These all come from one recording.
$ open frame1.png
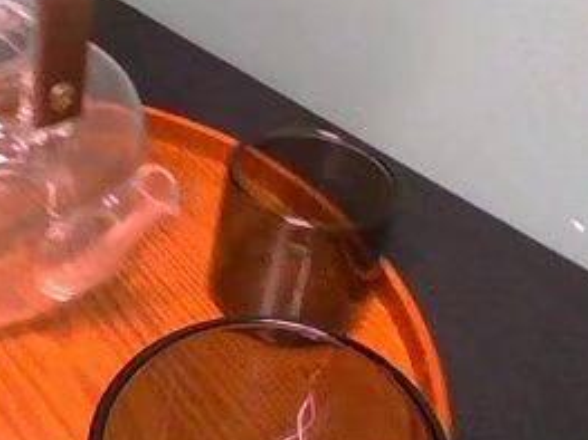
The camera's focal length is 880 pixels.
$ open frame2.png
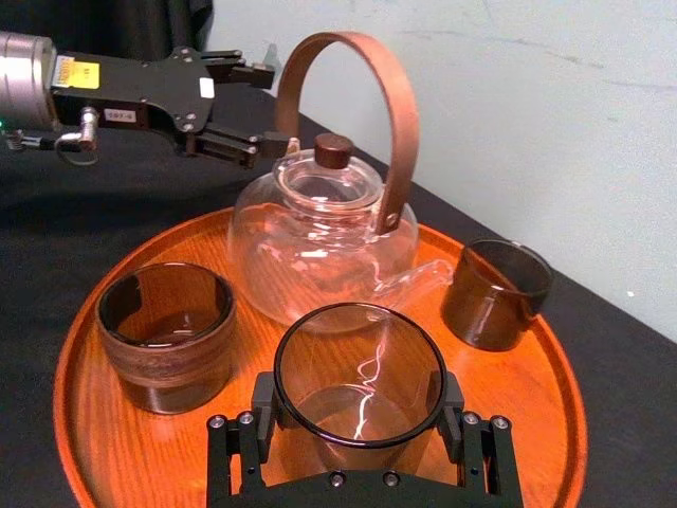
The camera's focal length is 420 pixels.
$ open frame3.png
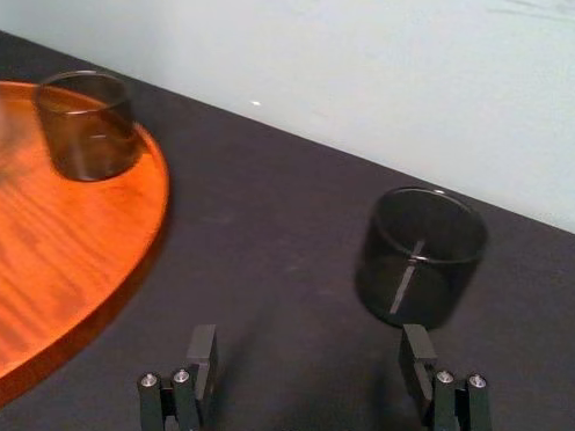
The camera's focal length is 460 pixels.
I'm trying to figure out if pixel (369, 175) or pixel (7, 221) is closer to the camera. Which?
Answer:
pixel (7, 221)
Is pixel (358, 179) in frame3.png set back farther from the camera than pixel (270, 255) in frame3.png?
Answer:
Yes.
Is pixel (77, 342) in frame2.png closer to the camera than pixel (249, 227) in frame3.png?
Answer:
Yes.
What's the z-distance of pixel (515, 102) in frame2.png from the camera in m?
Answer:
0.423
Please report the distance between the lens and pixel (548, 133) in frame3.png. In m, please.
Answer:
0.348
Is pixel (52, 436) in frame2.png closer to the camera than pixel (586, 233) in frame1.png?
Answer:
Yes.
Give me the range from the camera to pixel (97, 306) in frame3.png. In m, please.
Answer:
0.245
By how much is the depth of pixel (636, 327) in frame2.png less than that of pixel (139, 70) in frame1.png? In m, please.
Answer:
0.158
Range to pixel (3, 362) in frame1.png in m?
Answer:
0.308
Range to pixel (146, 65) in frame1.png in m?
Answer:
0.532
